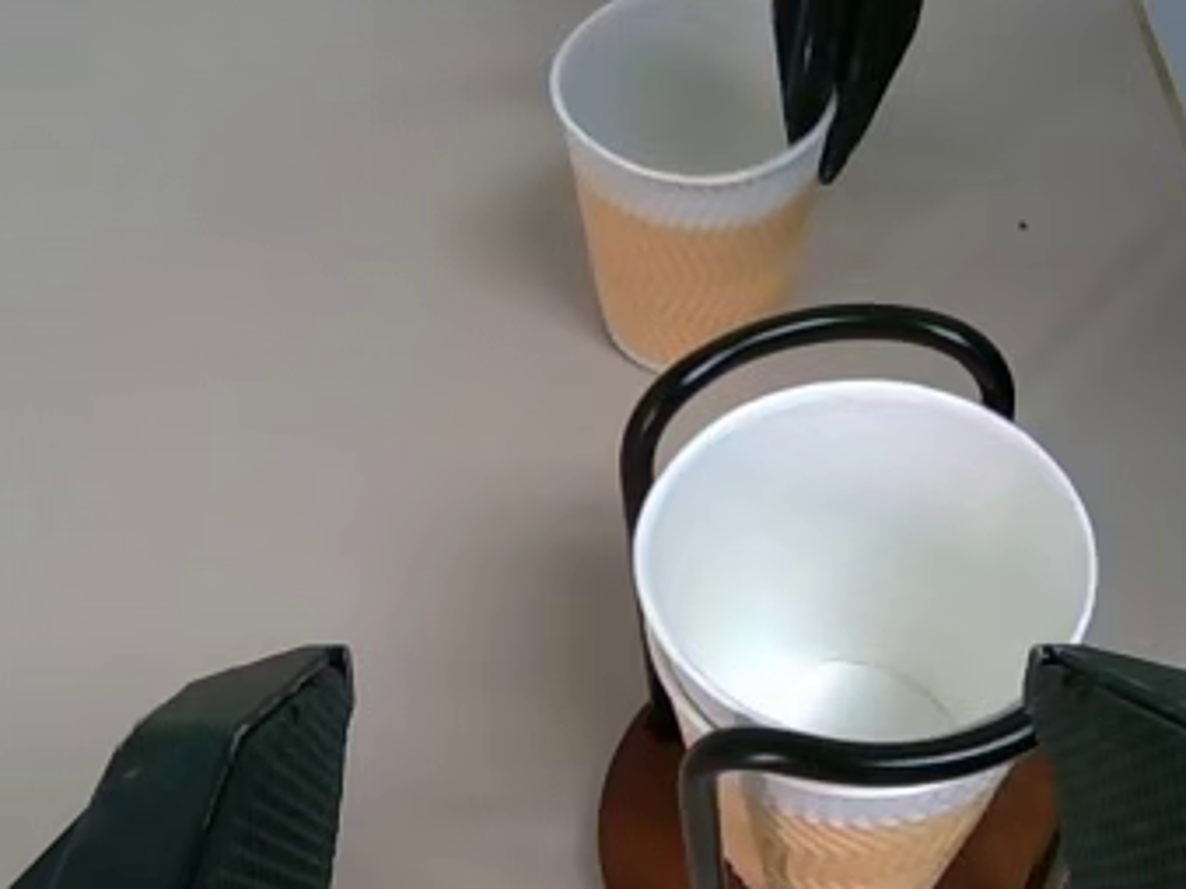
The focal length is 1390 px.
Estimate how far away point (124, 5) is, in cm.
52.0
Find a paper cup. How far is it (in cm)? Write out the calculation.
Position in the image: (683, 145)
Opposite edges: (578, 193), (823, 137)
Apparent span = √((823 - 578)² + (193 - 137)²) = 251 px
Physical span ≈ 5.9 cm
Distance from the camera = focal length × physical span / apparent span = 1390 × 5.9 / 251 = 32.7 cm
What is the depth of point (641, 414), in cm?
23.9
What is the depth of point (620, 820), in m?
0.310
